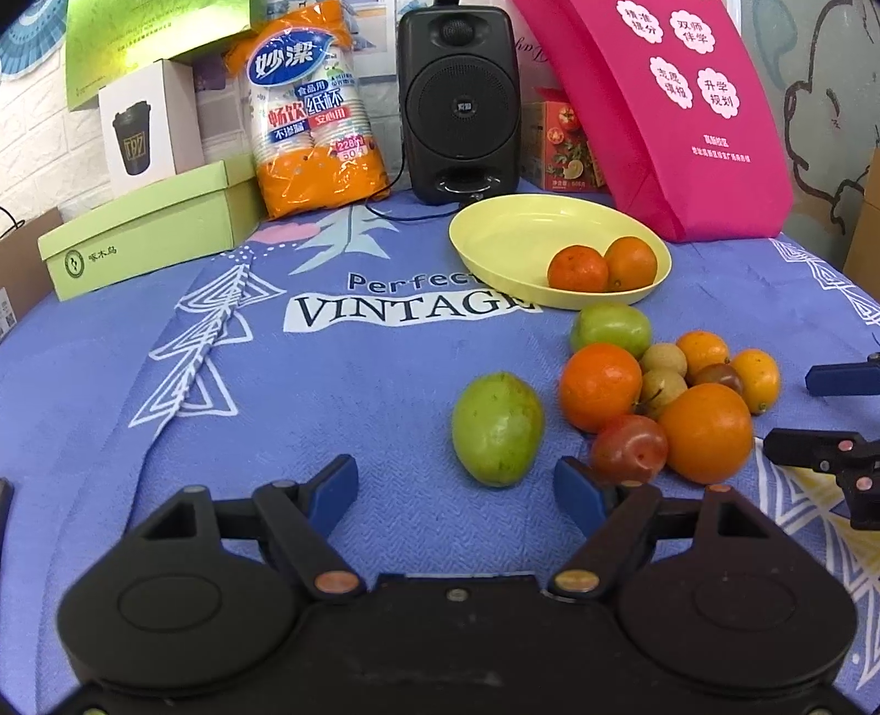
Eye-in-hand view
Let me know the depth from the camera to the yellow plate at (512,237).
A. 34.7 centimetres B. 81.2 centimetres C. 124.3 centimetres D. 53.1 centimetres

A. 34.7 centimetres

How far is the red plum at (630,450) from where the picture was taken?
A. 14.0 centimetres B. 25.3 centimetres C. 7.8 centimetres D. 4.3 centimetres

A. 14.0 centimetres

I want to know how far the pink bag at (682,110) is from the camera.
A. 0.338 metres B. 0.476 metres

A. 0.338 metres

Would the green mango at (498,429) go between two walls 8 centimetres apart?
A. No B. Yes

B. Yes

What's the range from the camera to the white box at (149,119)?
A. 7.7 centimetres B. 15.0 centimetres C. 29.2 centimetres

C. 29.2 centimetres

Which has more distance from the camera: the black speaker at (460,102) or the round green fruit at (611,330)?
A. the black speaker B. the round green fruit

A. the black speaker

